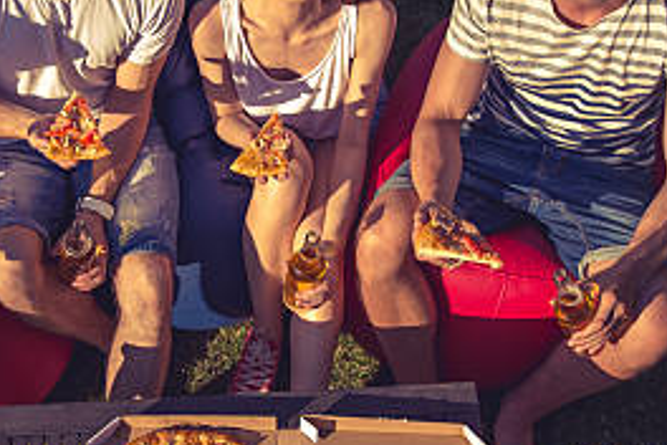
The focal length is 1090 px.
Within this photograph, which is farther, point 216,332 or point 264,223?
point 216,332

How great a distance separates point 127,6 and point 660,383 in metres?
2.81

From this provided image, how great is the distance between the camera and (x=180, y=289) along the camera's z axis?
15.5ft

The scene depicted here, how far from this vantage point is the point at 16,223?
160 inches

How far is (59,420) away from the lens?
345cm

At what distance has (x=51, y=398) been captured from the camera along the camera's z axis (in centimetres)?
475

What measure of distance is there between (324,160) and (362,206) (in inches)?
10.8

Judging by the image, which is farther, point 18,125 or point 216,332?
point 216,332

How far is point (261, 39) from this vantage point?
4.17 m

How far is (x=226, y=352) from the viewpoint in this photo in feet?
16.3

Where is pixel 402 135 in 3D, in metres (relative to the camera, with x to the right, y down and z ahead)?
(0.28, -0.36, 4.57)

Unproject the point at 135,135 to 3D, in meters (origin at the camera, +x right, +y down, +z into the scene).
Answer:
(-0.79, -0.35, 4.29)

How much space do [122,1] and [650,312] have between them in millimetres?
2239

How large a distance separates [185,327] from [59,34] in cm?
148

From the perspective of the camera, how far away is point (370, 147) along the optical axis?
464 centimetres

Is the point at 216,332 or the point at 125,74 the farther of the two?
the point at 216,332

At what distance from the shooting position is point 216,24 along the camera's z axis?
4139 mm

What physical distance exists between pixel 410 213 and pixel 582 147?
750mm

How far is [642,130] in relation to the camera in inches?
171

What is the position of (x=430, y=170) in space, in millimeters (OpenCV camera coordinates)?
(359, -195, 4193)

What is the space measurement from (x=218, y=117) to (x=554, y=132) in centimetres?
131
